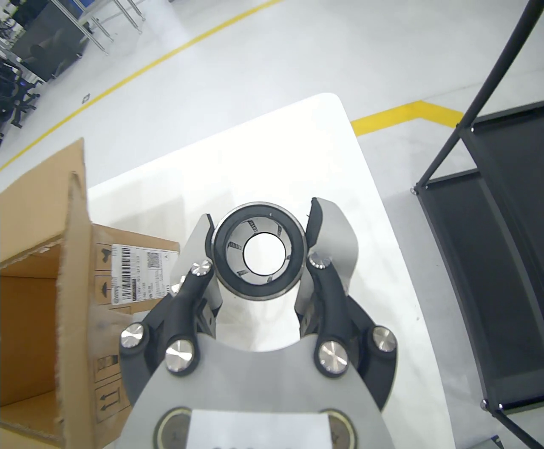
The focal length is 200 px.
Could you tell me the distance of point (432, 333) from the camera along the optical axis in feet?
2.312

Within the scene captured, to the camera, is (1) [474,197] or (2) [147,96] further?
(2) [147,96]

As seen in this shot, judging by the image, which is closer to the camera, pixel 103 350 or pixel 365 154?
pixel 103 350

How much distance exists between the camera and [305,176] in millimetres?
340

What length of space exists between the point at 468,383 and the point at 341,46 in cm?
183.9

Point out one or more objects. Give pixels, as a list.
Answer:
- dark-rimmed metal ring (227, 277)

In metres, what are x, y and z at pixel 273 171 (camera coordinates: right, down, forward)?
(0.012, -0.080, 0.362)

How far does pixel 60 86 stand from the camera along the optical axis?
2426mm

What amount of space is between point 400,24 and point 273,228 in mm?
1849

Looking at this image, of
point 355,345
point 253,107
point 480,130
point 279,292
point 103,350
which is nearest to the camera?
point 355,345

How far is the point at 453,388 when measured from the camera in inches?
24.39

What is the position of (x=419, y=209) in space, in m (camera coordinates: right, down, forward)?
(0.679, -0.033, 0.869)

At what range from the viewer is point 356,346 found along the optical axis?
0.229 ft

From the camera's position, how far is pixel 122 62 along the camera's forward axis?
2.067 meters

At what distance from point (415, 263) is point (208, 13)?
8.971 feet

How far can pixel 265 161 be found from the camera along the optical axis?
37.4cm

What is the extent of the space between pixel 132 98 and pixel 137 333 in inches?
93.08

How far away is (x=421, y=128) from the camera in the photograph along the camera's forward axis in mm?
977
